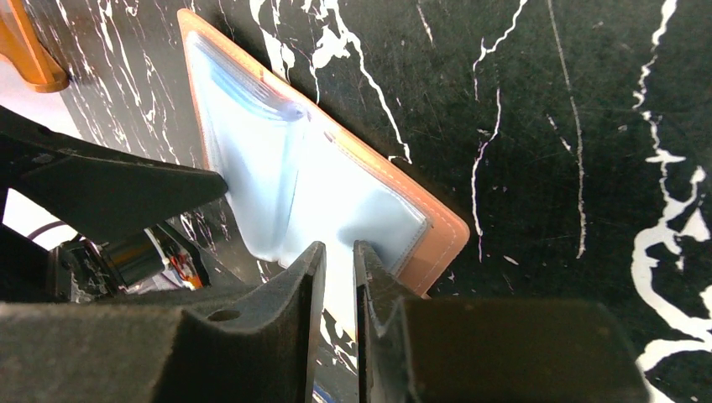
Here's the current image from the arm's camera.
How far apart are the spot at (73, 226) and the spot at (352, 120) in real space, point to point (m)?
0.155 m
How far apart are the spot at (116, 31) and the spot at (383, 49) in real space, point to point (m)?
0.247 m
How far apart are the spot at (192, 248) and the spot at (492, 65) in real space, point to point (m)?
0.369 m
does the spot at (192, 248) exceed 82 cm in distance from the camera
no
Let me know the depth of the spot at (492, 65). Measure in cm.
8.8 cm
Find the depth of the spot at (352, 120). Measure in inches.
5.1 in
